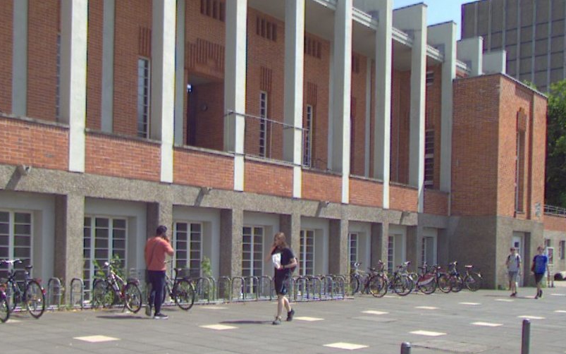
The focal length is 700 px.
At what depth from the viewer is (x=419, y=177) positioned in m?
30.2

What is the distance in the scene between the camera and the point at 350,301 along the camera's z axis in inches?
794

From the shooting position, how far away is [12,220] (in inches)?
675

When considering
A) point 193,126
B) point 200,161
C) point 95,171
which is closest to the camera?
point 95,171

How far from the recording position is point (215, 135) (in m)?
24.9

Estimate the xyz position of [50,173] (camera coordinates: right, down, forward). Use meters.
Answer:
(-5.29, -0.11, 15.47)

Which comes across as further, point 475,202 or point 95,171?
point 475,202

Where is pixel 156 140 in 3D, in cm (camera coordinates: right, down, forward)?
(-330, -91, 1813)

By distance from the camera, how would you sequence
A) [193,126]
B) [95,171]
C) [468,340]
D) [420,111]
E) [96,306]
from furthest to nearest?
[420,111] > [193,126] > [95,171] > [96,306] > [468,340]

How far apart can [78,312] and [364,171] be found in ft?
63.5

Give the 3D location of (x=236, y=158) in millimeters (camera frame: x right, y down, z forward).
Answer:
(-1409, -514, 20739)

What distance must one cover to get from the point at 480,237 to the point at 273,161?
43.8 ft

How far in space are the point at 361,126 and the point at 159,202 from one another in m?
15.0

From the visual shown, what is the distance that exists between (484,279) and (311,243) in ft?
32.6

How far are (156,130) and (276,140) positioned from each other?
8.66m

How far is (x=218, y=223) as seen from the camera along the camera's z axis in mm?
20674

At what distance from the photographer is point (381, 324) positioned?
1441cm

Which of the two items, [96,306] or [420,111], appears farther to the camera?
[420,111]

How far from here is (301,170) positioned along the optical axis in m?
23.3

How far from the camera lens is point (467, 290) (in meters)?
28.4

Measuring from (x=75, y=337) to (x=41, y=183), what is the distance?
578 cm

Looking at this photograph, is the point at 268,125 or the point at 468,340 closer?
the point at 468,340

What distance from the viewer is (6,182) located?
47.8 feet
